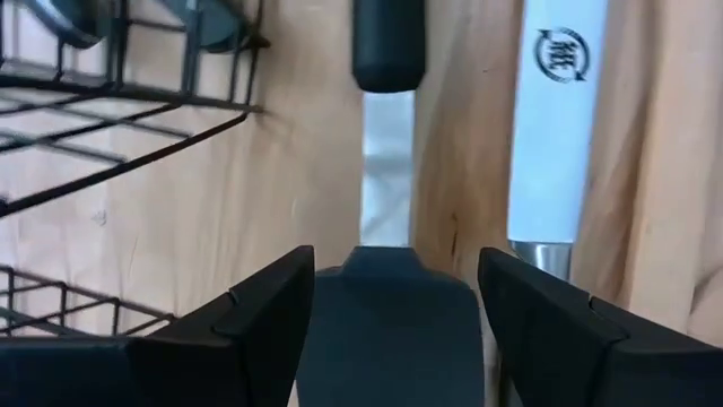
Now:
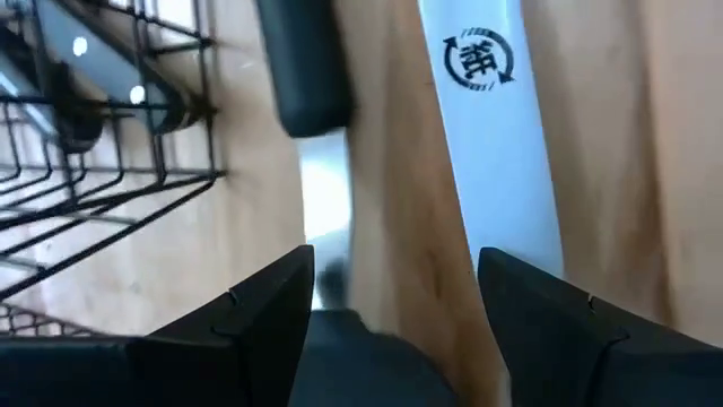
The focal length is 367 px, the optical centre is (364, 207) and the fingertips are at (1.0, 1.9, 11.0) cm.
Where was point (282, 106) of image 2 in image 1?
[358, 58]
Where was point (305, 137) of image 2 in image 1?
[375, 92]
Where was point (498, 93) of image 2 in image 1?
[571, 88]
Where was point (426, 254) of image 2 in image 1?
[453, 215]
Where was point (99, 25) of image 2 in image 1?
out of view
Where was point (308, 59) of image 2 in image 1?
[397, 19]
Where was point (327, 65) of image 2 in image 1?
[409, 28]
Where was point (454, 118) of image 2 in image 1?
[530, 101]
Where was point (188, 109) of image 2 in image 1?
[248, 33]
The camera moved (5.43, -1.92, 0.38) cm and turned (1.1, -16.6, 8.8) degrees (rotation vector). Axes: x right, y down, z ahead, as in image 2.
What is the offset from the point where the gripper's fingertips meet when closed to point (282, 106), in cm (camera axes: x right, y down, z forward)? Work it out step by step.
In image 1: (358, 58)
Lens distortion: small
With the camera's turn undone = (358, 58) rotated by (-1.1, 16.6, -8.8) degrees = (443, 56)
Disparity in x = 443 - 282 = 161 px
Pixels from centre = 443 - 364 = 79 px
Depth = (focal length * move right - pixels from centre * move ahead) / disparity = (367 * 5.43 - 79 * 0.38) / 161 = (1992.81 - 30.02) / 161 = 1962.79 / 161 = 12.2 cm
Right of the camera = (x - centre x) * depth / focal length = (282 - 364) * 12.2 / 367 = -2.7 cm
Down from the camera = (y - centre y) * depth / focal length = (106 - 207) * 12.2 / 367 = -3.4 cm
Offset = (right, down, depth) - fingertips = (-2.7, -3.4, 12.2) - (1.0, 1.9, 11.0) = (-3.7, -5.3, 1.2) cm
Between the fingers? no
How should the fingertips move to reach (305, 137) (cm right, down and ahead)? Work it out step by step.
In image 1: (375, 92)
Lens distortion: small
With the camera's turn undone = (375, 92) rotated by (-1.1, 16.6, -8.8) degrees = (466, 86)
Disparity in x = 466 - 305 = 161 px
Pixels from centre = 466 - 364 = 102 px
Depth = (focal length * move right - pixels from centre * move ahead) / disparity = (367 * 5.43 - 102 * 0.38) / 161 = (1992.81 - 38.76) / 161 = 1954.05 / 161 = 12.1 cm
Right of the camera = (x - centre x) * depth / focal length = (305 - 364) * 12.1 / 367 = -1.9 cm
Down from the camera = (y - centre y) * depth / focal length = (137 - 207) * 12.1 / 367 = -2.3 cm
Offset = (right, down, depth) - fingertips = (-1.9, -2.3, 12.1) - (1.0, 1.9, 11.0) = (-2.9, -4.2, 1.1) cm
Between the fingers? no
